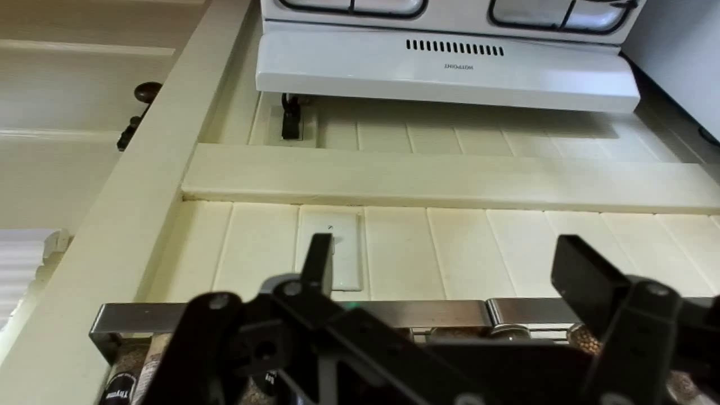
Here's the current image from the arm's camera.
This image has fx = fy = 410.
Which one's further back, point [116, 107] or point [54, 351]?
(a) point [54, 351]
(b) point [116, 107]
b
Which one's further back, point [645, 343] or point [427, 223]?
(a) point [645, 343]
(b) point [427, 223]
b
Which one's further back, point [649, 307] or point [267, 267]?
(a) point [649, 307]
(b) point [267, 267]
b
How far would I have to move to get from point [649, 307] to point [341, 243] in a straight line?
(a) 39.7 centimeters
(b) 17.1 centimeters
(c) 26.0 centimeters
a
